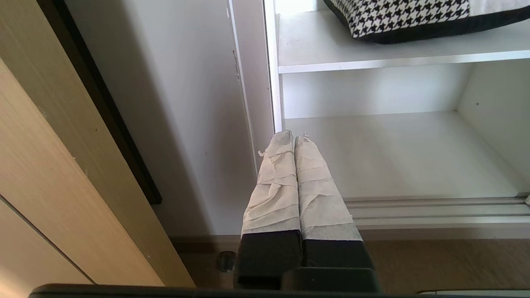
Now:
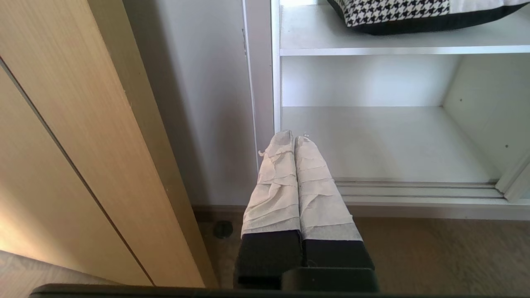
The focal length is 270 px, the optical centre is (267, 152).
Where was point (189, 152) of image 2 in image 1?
[184, 183]
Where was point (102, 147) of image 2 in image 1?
[63, 215]
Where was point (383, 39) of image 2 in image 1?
[393, 48]
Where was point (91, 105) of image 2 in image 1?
[37, 172]
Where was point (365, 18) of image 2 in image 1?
[373, 27]
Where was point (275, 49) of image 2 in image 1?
[273, 68]
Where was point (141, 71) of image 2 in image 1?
[97, 128]
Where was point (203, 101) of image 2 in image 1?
[195, 130]
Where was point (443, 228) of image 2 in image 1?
[469, 250]
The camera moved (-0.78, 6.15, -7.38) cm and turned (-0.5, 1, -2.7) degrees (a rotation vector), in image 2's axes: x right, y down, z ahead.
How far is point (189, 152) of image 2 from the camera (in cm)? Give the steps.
Match in image 1: (184, 183)
Lens distortion: small
Corrected for the turn = (184, 183) rotated by (0.5, -1, 2.7) degrees = (178, 177)
Shift in y = 177 - 152 = 25 px
Pixels from centre = 177 - 152 = 25 px
Depth = (focal length * move down - pixels from centre * move ahead) / shift = (270 * 6.15 - 25 * (-7.38)) / 25 = (1660.5 - (-184.5)) / 25 = 1845 / 25 = 73.8 cm
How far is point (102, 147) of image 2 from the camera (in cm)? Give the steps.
Match in image 1: (63, 215)
Lens distortion: small
Corrected for the turn = (63, 215) rotated by (0.5, -1, 2.7) degrees = (53, 203)
Shift in y = 203 - 147 = 56 px
Pixels from centre = 203 - 152 = 51 px
Depth = (focal length * move down - pixels from centre * move ahead) / shift = (270 * 6.15 - 51 * (-7.38)) / 56 = (1660.5 - (-376.38)) / 56 = 2036.88 / 56 = 36.4 cm
